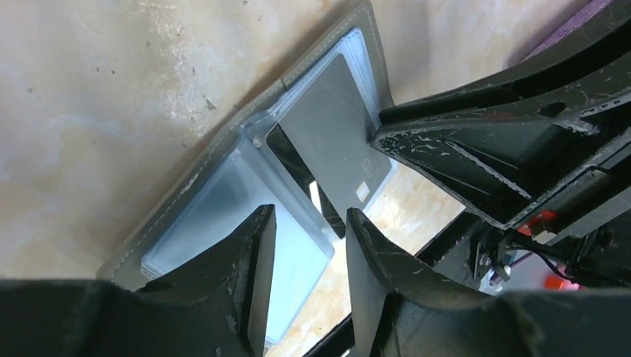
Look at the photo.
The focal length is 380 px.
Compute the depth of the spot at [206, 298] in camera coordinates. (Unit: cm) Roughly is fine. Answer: About 6cm.
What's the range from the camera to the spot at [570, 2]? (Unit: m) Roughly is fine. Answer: Approximately 0.38m.
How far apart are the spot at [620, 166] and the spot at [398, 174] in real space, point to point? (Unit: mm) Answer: I'd say 120mm.
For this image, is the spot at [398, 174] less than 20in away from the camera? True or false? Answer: True
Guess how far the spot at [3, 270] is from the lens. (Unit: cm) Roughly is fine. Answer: Its depth is about 11cm.
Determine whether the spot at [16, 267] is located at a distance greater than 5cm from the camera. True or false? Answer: True
